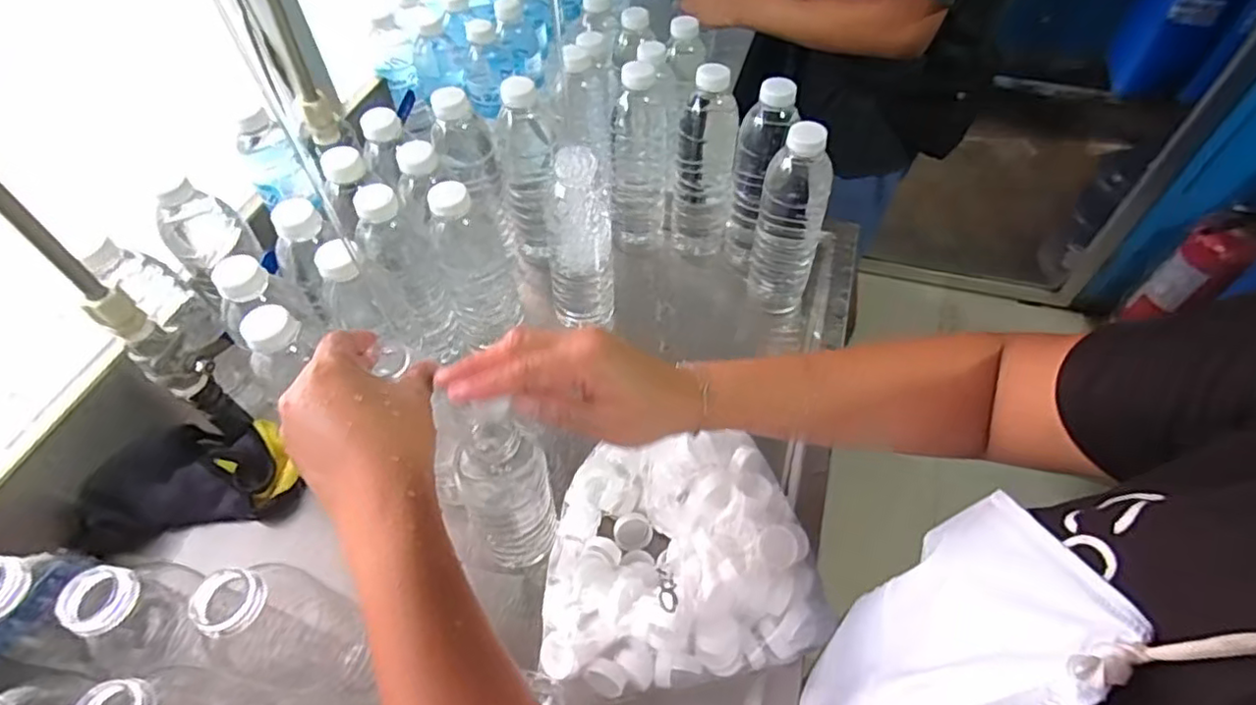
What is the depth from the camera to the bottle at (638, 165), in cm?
65.6
